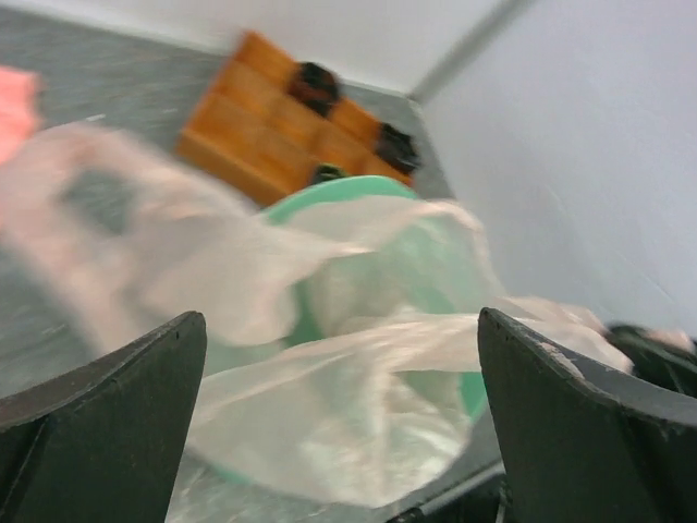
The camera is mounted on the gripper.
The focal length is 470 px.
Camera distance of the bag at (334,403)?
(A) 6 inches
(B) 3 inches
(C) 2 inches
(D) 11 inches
D

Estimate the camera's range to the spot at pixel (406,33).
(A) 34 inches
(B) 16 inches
A

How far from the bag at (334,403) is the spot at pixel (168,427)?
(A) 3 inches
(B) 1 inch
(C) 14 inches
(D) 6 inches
D

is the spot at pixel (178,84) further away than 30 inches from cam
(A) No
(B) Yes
A

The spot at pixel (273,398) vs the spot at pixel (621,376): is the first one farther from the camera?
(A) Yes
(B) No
A

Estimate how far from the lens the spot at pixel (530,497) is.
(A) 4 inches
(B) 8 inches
A

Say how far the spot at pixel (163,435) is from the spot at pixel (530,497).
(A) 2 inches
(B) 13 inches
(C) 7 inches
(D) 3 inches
D

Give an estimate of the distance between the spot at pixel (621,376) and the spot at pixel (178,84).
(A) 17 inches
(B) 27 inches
B

